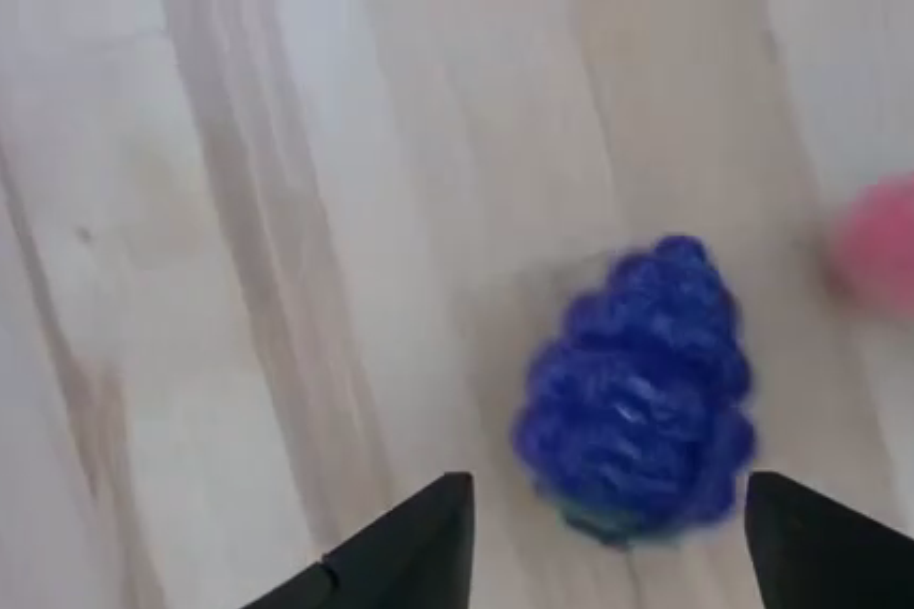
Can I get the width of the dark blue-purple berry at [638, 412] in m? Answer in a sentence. To grasp the dark blue-purple berry at [638, 412], the gripper must open about 0.047 m.
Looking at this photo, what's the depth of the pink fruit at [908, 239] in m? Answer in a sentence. The distance from the camera to the pink fruit at [908, 239] is 0.144 m.
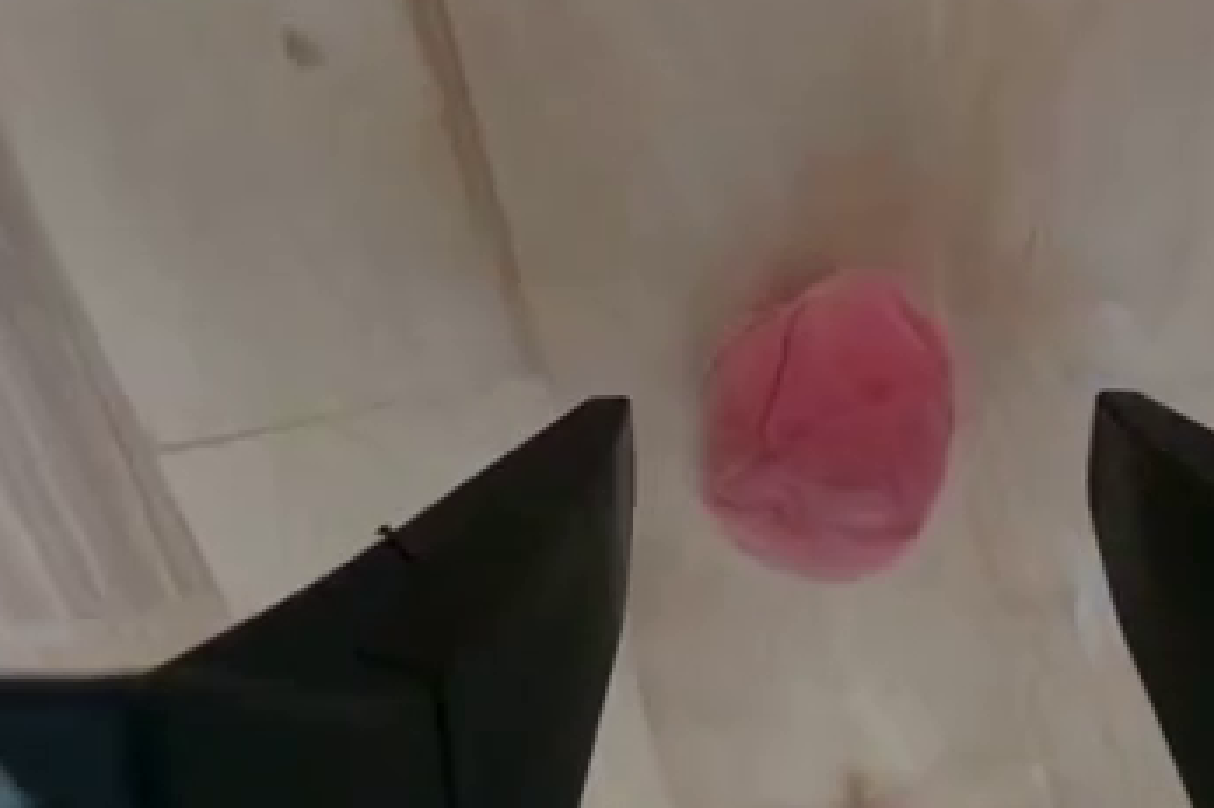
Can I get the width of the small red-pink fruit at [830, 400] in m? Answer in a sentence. To grasp the small red-pink fruit at [830, 400], the gripper must open about 0.024 m.
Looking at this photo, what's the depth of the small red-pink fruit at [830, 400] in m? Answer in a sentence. The distance from the camera to the small red-pink fruit at [830, 400] is 0.108 m.
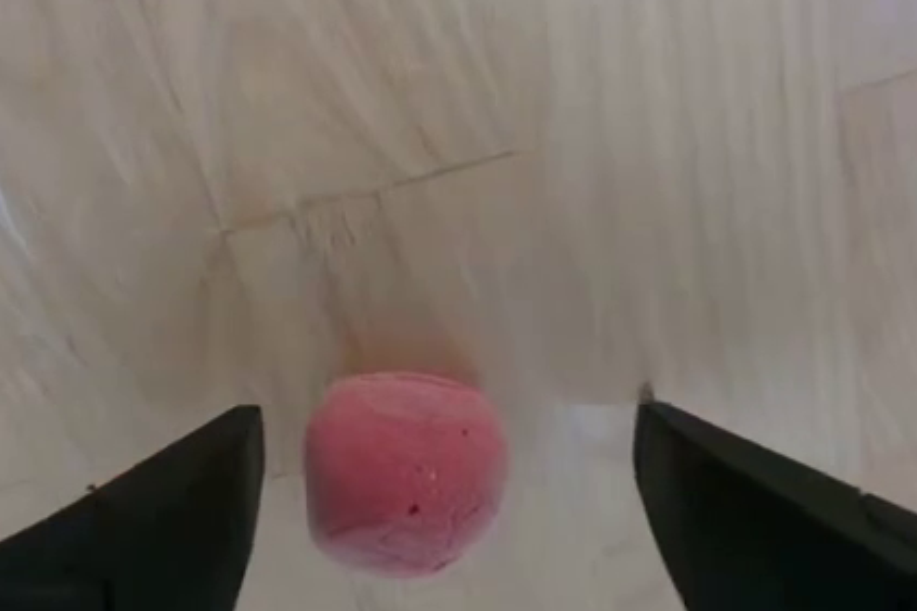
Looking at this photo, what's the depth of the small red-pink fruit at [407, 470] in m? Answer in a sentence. The distance from the camera to the small red-pink fruit at [407, 470] is 0.098 m.
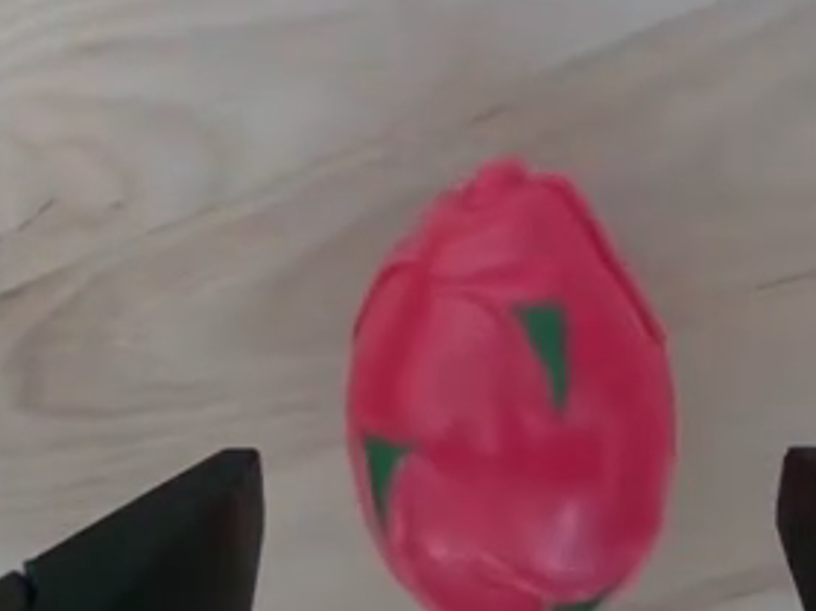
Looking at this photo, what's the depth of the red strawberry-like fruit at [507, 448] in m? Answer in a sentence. The distance from the camera to the red strawberry-like fruit at [507, 448] is 0.119 m.
